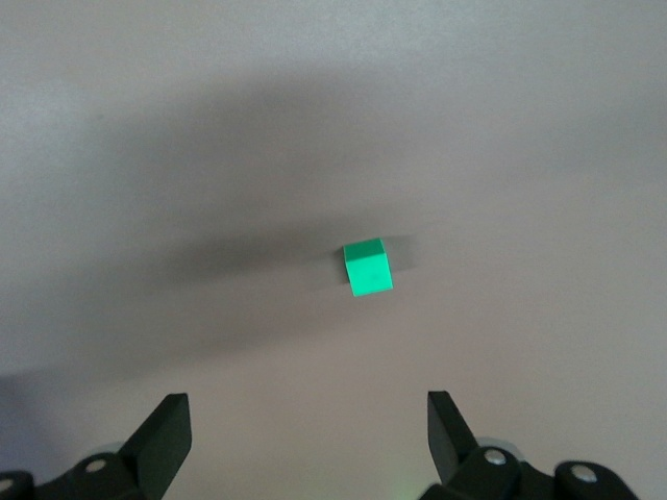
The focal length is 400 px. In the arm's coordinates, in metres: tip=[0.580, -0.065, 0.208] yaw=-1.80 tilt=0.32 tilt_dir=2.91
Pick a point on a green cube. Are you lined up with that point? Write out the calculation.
Green cube: at (367, 260)
Going straight down, the gripper lands at: (320, 217)
Gap right in the image ≈ 0.040 m
Gap up in the image ≈ -0.031 m
Image right, in the arm's axes = (cos(yaw), sin(yaw)) = (cos(-1.80), sin(-1.80)) = (-0.227, -0.974)
Image up, in the arm's axes = (-sin(yaw), cos(yaw)) = (0.974, -0.227)
Move = gap right × image right + gap up × image up = 0.040 × (-0.227, -0.974) + (-0.031) × (0.974, -0.227) = (-0.039, -0.032) m
Goal = tip + move = (0.580, -0.065) + (-0.039, -0.032) = (0.541, -0.097) m
Distance to move = √((-0.039)² + (-0.032)²) = 0.050 m
Lined up (within 0.02 m)? 0.050 ≥ 0.02, so no
